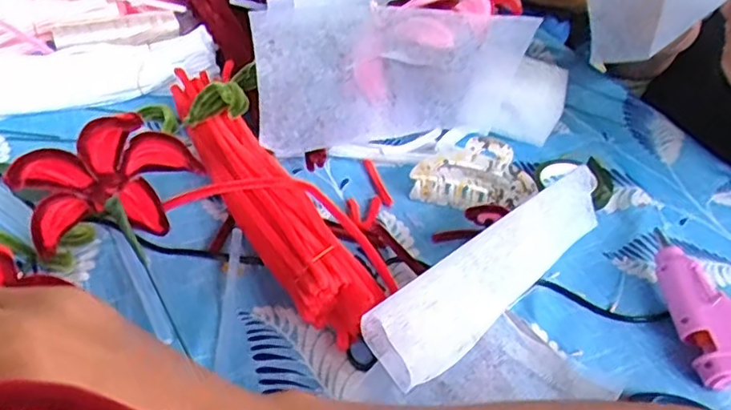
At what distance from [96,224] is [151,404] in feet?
1.066

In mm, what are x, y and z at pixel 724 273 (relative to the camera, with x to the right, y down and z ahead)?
(273, 52, 478)

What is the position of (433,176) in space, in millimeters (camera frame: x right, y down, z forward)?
(54, -23, 499)

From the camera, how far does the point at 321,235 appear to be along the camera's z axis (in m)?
0.420

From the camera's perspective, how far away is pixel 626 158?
569 mm

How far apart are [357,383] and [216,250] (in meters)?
0.149

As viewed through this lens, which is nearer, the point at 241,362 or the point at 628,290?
the point at 241,362

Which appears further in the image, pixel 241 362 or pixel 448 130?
pixel 448 130

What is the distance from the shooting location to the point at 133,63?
23.24 inches

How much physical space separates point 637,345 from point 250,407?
30.7 centimetres

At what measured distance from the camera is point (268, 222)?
0.439m

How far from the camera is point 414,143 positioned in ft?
1.845

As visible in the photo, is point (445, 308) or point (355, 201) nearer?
point (445, 308)

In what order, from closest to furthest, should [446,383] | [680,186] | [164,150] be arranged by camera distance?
[446,383] < [164,150] < [680,186]

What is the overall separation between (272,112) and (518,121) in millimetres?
220

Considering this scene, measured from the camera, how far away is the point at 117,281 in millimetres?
441

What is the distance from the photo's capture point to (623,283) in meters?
0.459

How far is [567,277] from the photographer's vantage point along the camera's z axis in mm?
459

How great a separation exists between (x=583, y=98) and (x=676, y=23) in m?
0.208

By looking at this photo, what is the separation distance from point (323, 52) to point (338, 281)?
0.663 feet

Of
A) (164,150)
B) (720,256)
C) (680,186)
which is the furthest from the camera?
(680,186)

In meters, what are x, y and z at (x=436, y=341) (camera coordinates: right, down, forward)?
(0.041, 0.080, 0.367)

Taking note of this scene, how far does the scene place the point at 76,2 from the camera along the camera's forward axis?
0.646 m
